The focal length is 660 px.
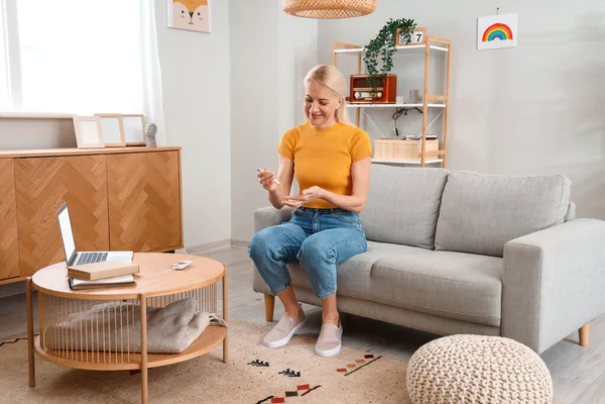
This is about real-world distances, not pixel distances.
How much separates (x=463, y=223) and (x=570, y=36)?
187cm

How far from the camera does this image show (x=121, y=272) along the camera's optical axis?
2324 mm

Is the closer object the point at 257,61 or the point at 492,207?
the point at 492,207

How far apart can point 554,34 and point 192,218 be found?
2.76 m

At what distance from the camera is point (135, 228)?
12.9 feet

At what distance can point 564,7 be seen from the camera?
416cm

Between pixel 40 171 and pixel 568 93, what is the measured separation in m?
3.18

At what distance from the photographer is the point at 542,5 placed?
4.24m

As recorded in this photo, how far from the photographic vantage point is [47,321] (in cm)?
308

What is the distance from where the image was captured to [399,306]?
2729 mm

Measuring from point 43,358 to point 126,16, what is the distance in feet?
8.76

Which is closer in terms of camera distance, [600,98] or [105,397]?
[105,397]

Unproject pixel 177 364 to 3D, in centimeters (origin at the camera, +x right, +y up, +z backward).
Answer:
(-50, -65, -264)

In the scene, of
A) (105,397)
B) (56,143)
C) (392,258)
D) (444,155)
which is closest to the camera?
(105,397)

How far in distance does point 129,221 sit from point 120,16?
1.38 m

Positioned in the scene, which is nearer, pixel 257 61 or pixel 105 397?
pixel 105 397

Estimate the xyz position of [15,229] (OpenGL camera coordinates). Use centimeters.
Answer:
(-144, -14, -332)

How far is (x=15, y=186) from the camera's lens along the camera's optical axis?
3.31 metres

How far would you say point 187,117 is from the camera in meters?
4.75

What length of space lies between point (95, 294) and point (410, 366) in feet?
3.52

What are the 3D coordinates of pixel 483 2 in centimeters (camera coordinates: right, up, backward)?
(122, 134, -445)

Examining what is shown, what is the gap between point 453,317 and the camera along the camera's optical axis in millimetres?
2576

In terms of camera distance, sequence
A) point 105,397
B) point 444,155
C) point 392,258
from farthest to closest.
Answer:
1. point 444,155
2. point 392,258
3. point 105,397
